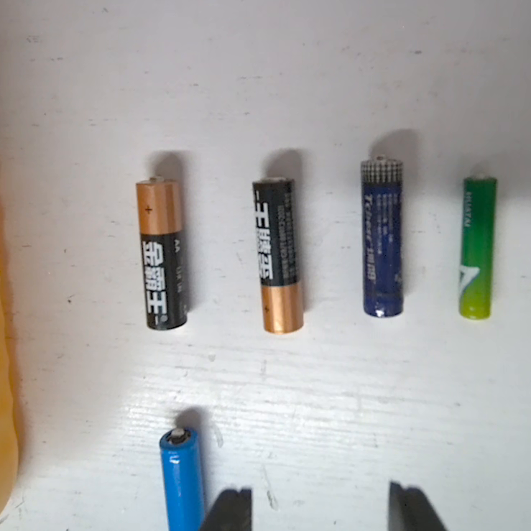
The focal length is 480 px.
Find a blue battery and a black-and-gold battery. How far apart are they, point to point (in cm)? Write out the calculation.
Blue battery: pixel (382, 171), depth: about 14.7 cm
Black-and-gold battery: pixel (272, 192), depth: about 15.2 cm
Difference in the image plane: about 3.4 cm
Depth difference = 15.2 - 14.7 = 0.5 cm
Straight-line distance = sqrt(difference in the image plane^2 + depth difference^2) = sqrt(3.4^2 + 0.5^2) = 3.4 cm
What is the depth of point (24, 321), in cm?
18.5
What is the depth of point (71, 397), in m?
0.189
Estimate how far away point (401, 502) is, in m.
0.088
